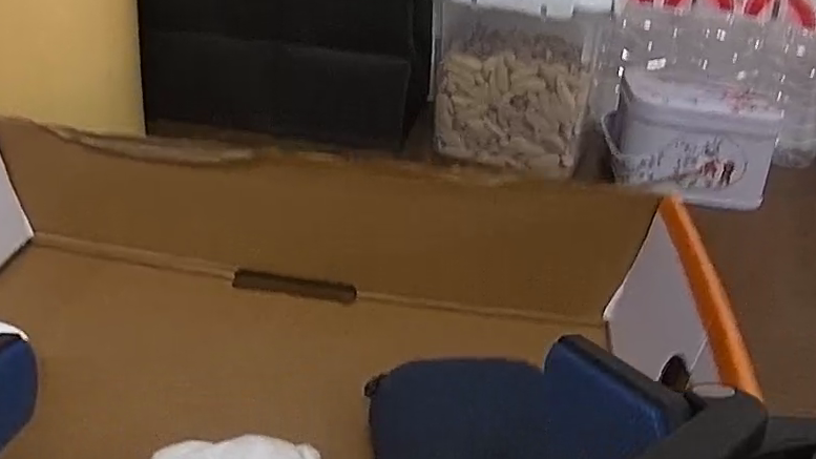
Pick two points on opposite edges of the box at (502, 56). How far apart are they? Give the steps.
Physical size: about 9.9 cm
Edge pixels: (439, 45), (594, 73)
Size in the image = sqrt((594 - 439)^2 + (73 - 45)^2) = 158 px
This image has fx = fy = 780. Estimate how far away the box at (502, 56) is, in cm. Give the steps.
Distance = focal length * physical size / size in the image = 780 * 9.9 / 158 = 48.9 cm
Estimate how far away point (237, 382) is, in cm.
30.7
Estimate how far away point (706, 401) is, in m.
0.09
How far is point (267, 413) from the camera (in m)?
0.29
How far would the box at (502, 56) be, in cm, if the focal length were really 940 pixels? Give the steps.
Distance = focal length * physical size / size in the image = 940 * 9.9 / 158 = 58.9 cm
